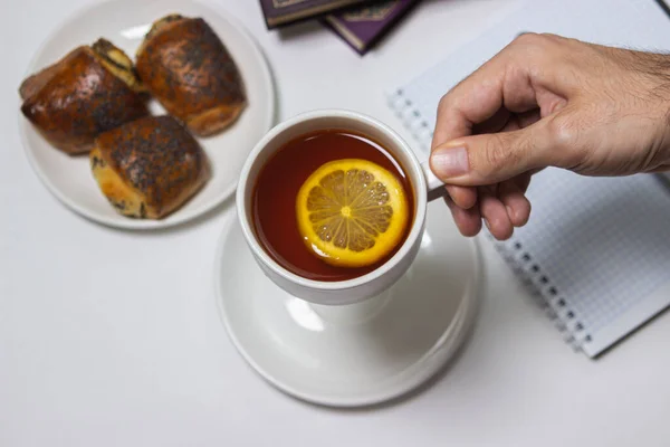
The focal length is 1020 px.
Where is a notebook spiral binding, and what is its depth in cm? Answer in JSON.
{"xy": [506, 247], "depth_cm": 60.4}
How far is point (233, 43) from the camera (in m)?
0.643
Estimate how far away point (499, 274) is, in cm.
60.8
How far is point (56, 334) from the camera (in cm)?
61.9
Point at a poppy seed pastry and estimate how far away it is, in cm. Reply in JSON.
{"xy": [83, 96], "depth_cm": 61.8}
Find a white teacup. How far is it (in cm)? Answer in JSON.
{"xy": [380, 273], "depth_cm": 45.7}
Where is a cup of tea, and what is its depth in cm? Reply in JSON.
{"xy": [286, 181], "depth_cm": 50.6}
